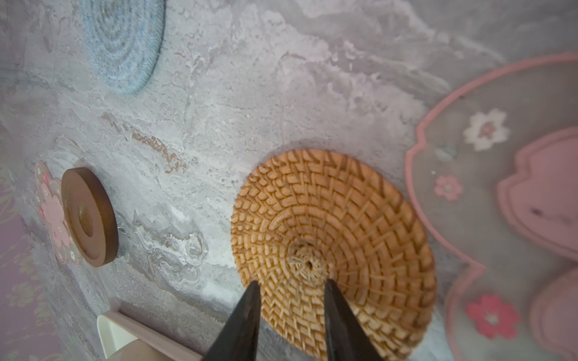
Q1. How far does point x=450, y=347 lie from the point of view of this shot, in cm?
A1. 8.4cm

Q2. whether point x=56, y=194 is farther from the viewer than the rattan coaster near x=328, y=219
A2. yes

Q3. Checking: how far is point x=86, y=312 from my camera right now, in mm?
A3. 329mm

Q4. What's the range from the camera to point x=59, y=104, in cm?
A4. 23.6cm

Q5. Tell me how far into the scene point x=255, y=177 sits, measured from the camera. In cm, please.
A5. 11.1cm

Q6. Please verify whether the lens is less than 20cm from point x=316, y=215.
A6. yes

